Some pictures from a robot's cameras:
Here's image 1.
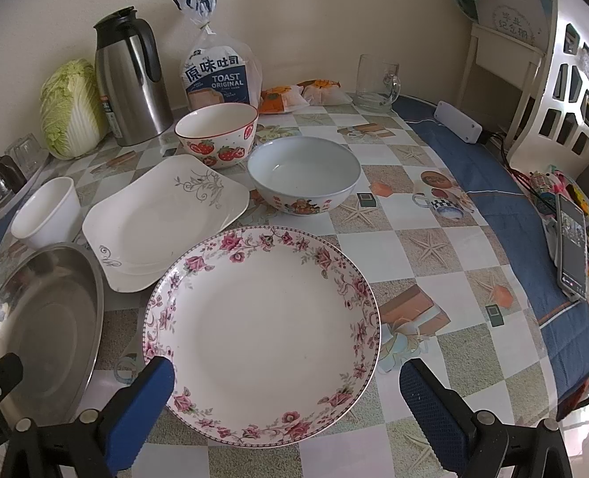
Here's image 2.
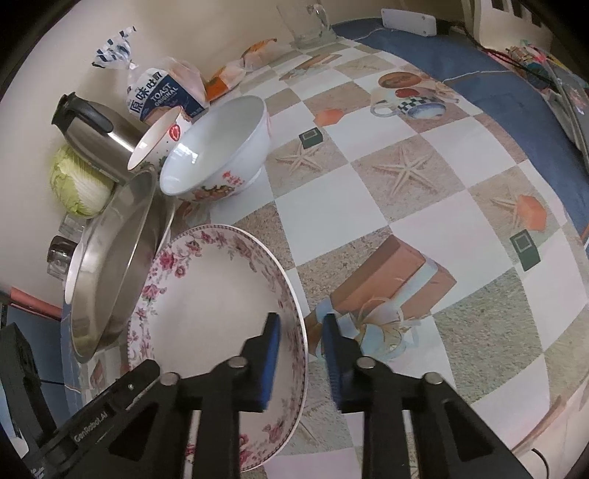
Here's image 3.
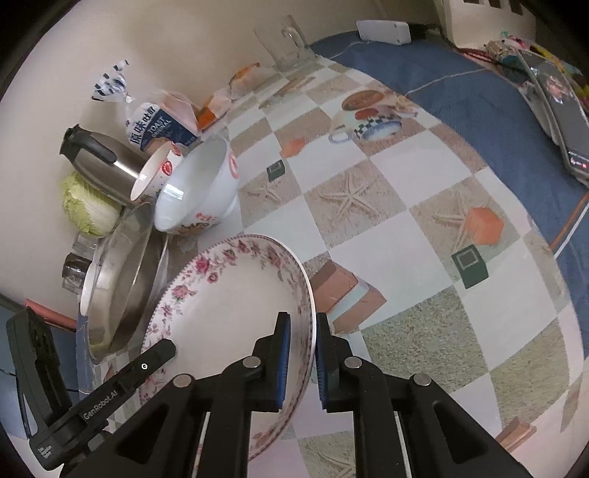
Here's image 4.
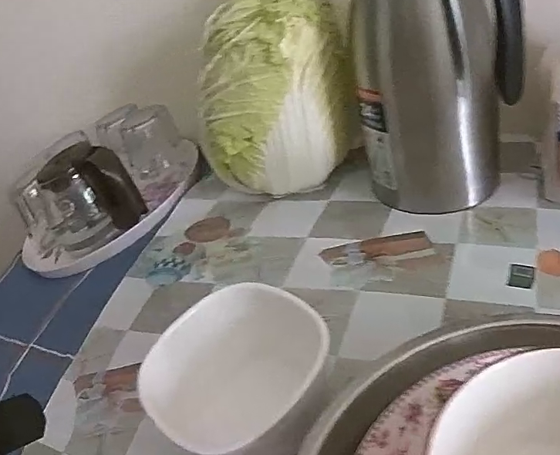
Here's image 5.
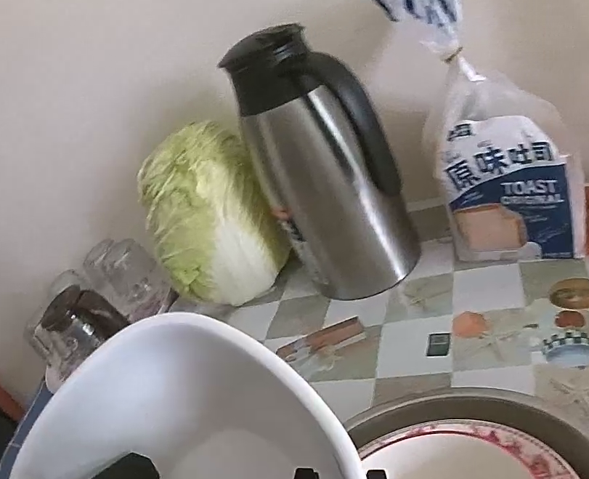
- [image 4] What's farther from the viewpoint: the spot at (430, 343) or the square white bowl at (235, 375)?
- The square white bowl at (235, 375).
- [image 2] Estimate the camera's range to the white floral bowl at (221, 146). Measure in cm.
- 19.5 cm.
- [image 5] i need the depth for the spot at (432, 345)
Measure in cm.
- 36.7 cm.
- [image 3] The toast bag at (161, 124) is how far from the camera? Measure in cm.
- 32.0 cm.
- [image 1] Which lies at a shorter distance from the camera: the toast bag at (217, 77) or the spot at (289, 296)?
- The spot at (289, 296).
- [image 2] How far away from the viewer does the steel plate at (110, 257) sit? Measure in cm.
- 23.1 cm.
